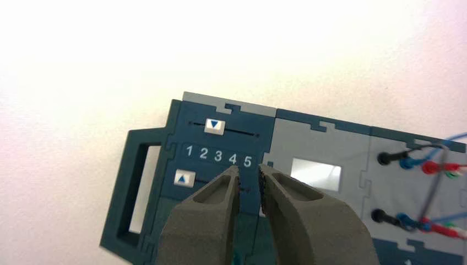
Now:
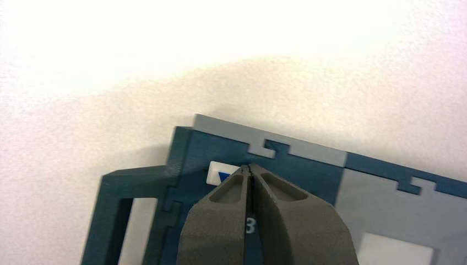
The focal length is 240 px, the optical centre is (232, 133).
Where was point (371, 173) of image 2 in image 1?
[293, 120]
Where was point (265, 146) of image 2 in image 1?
[225, 107]
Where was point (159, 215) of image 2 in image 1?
[163, 152]
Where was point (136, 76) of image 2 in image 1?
[148, 86]
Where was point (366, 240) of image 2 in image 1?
[295, 163]
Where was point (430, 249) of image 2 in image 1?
[339, 167]
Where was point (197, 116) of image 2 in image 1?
[185, 92]
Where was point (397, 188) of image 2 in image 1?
[311, 128]
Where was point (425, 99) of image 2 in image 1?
[350, 89]
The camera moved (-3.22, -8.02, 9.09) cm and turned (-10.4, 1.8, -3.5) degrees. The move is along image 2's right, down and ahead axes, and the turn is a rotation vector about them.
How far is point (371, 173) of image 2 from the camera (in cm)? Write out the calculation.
In image 1: (293, 120)
Lens distortion: small
Without the rotation = (293, 120) rotated by (10.4, -1.8, 3.5) degrees = (288, 79)
Disparity in y = 79 - 173 = -94 px
Pixels from centre = 79 - 133 = -54 px
Depth = (focal length × move down - pixels from centre × move ahead) / disparity = (240 × (-8.02) - (-54) × 9.09) / (-94) = (-1924.8 - (-490.86)) / (-94) = -1433.94 / (-94) = 15.3 cm
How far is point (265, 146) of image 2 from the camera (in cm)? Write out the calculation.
In image 1: (225, 107)
Lens distortion: small
Without the rotation = (225, 107) rotated by (10.4, -1.8, 3.5) degrees = (220, 61)
Disparity in y = 61 - 146 = -85 px
Pixels from centre = 61 - 133 = -72 px
Depth = (focal length × move down - pixels from centre × move ahead) / disparity = (240 × (-8.02) - (-72) × 9.09) / (-85) = (-1924.8 - (-654.48)) / (-85) = -1270.32 / (-85) = 14.9 cm
